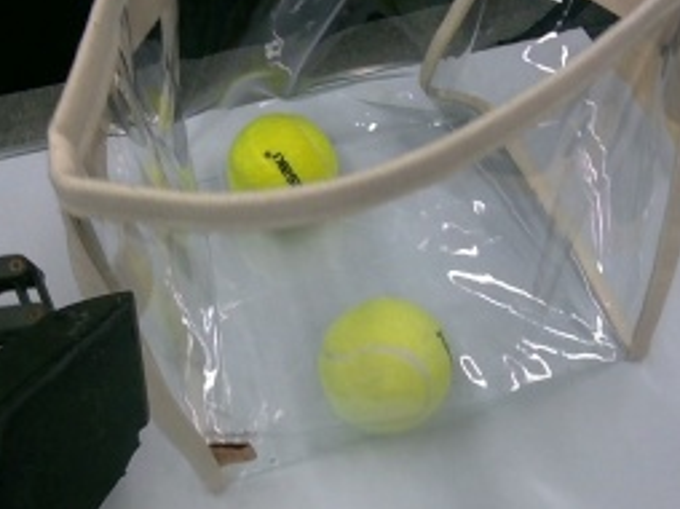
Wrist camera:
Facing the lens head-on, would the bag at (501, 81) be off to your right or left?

left

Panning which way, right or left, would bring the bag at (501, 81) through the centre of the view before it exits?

right

